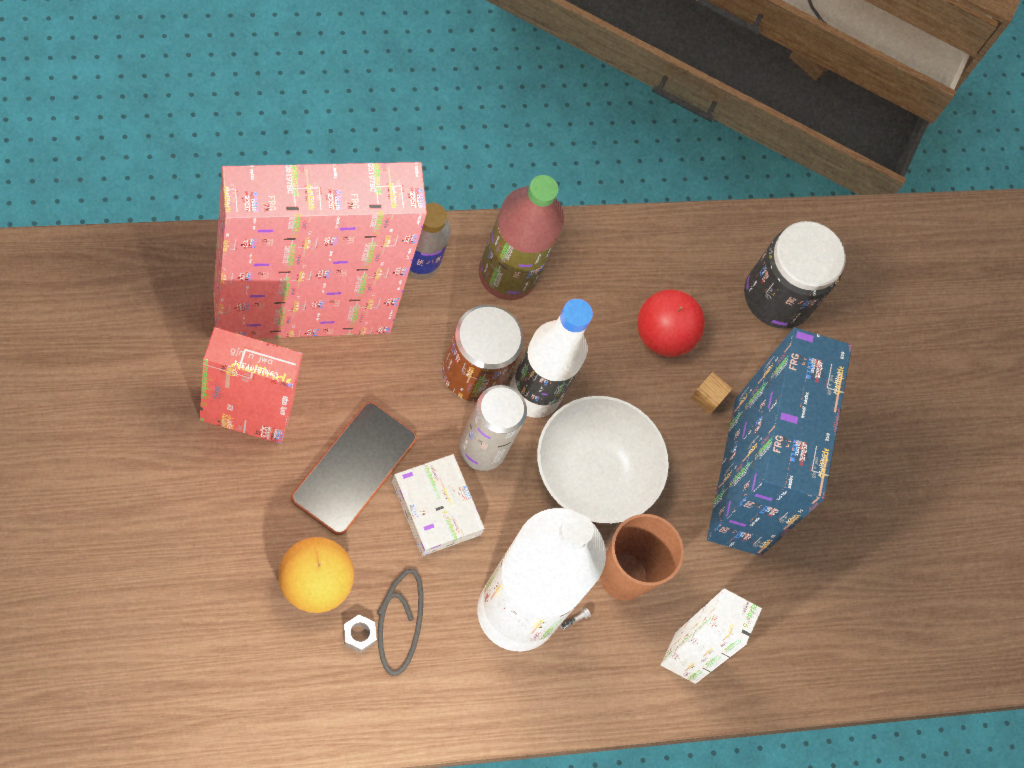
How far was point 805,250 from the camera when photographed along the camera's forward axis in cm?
208.3

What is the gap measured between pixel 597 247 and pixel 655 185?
113.1 centimetres

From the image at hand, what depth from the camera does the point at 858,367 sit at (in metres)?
2.181

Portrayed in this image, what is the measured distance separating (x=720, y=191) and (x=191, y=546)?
1.590 meters

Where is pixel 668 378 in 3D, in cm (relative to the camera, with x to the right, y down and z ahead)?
(17.8, -0.6, 213.4)

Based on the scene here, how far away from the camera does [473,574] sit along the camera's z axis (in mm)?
2012

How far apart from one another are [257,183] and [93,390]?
36.2cm

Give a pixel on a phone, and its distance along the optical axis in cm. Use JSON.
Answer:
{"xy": [354, 468], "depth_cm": 202.2}

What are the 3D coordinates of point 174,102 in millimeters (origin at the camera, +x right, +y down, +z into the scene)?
(-572, -477, 3175)

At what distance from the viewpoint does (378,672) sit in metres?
1.956

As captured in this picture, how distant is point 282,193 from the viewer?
1789mm

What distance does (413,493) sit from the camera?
2003mm

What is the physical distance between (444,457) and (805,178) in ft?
4.963

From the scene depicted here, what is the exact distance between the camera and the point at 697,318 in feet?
6.874

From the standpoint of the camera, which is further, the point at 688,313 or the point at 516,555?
the point at 688,313

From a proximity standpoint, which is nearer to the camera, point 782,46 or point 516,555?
point 516,555

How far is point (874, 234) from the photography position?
2.249 m

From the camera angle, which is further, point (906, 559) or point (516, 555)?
point (906, 559)
